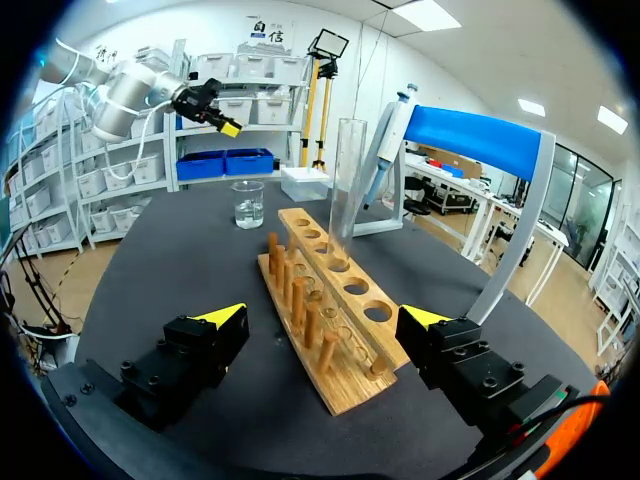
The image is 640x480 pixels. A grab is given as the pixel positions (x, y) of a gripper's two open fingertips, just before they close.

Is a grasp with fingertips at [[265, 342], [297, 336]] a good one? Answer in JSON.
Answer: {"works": false, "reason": "misses"}

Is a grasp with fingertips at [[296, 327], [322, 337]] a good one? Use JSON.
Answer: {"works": true}

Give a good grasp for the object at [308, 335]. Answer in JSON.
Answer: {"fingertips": [[298, 324], [324, 333]]}

